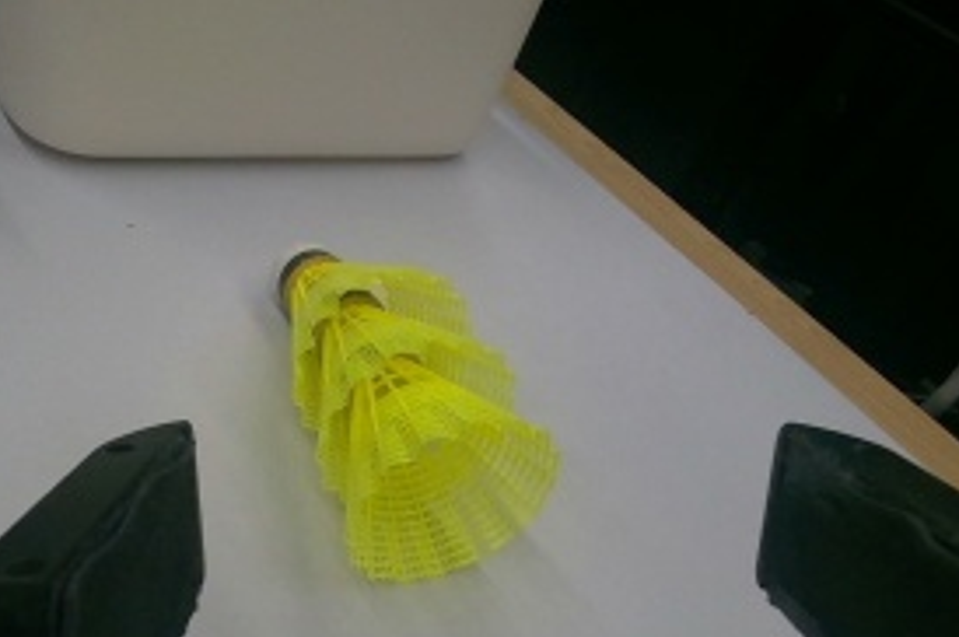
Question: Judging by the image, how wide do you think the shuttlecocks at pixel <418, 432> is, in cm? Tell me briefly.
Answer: The span of the shuttlecocks at pixel <418, 432> from edge to edge is 6.1 centimeters.

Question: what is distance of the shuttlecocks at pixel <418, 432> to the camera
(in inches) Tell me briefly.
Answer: Looking through the camera, the shuttlecocks at pixel <418, 432> is about 8.0 inches away.

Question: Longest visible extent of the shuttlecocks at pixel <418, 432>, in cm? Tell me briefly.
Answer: Physically, the shuttlecocks at pixel <418, 432> is about 10.2 centimeters in length.

